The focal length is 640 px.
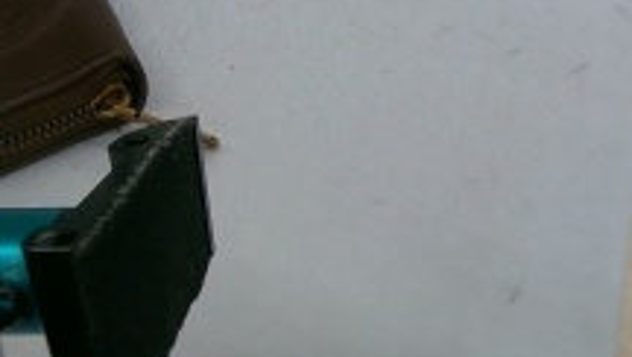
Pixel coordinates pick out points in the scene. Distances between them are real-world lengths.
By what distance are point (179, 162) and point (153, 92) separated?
0.409ft

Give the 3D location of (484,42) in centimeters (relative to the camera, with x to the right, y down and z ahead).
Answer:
(6.0, -4.8, 22.2)

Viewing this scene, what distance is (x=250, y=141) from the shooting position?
0.20 metres

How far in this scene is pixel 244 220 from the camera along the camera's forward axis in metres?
0.18

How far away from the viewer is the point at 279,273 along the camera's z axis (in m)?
0.16

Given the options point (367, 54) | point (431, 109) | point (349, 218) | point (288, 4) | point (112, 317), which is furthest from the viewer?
point (288, 4)

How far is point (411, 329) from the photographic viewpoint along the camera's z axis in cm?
14.9

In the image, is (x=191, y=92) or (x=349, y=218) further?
(x=191, y=92)

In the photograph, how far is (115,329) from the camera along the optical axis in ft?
0.26

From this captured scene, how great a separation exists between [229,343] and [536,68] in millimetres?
135

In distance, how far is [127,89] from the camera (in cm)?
19.6

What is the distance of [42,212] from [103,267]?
0.62 inches

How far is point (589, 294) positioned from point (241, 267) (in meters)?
0.09

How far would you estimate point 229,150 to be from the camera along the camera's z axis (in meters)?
0.20

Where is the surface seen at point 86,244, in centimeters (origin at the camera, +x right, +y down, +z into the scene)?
(-2.5, 0.7, 7.4)

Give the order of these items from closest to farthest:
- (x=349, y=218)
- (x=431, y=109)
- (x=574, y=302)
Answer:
(x=574, y=302)
(x=349, y=218)
(x=431, y=109)

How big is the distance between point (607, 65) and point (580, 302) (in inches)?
3.81

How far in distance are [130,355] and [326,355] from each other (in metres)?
0.07

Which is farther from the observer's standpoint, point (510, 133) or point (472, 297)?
point (510, 133)

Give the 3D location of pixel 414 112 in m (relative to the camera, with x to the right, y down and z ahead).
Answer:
(0.032, -0.021, 0.200)

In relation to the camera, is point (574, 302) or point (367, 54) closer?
point (574, 302)

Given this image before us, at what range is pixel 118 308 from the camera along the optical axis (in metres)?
0.08

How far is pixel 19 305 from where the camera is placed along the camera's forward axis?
3.18 inches
